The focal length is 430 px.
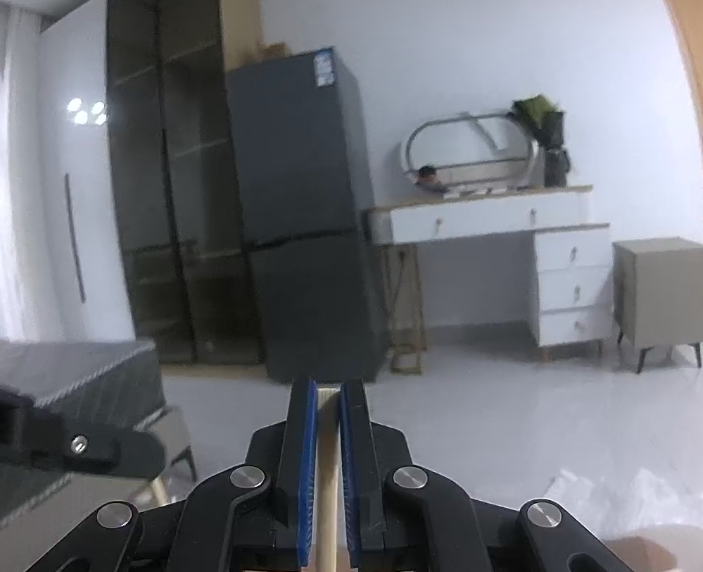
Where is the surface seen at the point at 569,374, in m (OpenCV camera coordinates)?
(0.877, 0.355, 1.561)

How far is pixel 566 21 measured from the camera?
1.743 metres

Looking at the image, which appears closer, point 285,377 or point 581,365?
point 581,365

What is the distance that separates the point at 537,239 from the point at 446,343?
776 mm

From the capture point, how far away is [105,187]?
80.17 inches

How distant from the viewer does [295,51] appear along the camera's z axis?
2104mm

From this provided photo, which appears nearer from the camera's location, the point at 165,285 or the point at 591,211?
the point at 591,211

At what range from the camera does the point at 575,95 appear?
1816mm

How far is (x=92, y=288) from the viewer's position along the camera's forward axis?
217.6 cm

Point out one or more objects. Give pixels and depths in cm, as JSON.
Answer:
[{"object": "fridge", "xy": [303, 211], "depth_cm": 169.5}]

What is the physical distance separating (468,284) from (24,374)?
76.68 inches

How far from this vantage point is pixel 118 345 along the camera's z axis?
1.068 meters

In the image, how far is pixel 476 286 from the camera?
2.157 metres

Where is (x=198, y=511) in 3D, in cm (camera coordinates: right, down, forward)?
(-2.8, 4.2, 6.9)

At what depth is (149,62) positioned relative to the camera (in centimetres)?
185.0

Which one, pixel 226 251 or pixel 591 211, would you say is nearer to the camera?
pixel 591 211

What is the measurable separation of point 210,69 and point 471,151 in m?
1.307

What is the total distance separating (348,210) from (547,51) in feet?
4.456
